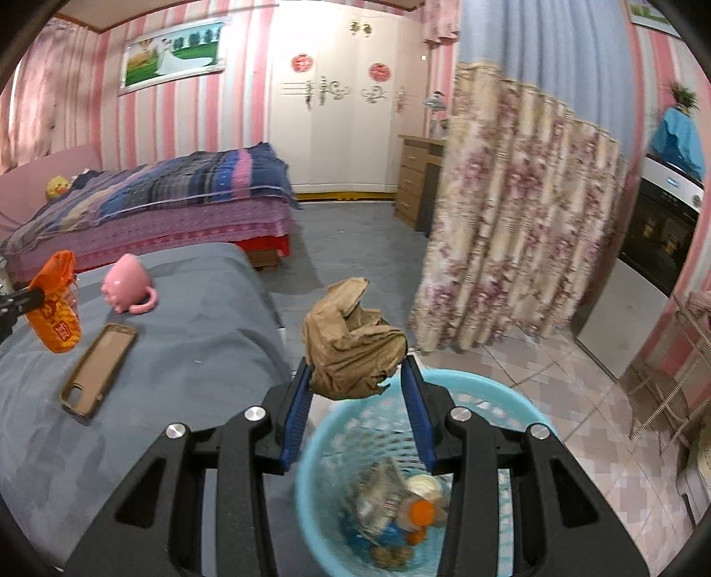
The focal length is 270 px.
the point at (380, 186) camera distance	2.71 metres
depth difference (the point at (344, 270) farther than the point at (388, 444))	1.16 metres
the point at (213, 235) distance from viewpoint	1.13 metres
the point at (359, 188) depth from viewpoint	2.65 metres
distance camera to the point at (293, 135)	2.16 metres
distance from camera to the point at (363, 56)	1.89 metres
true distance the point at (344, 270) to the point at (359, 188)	1.50 metres
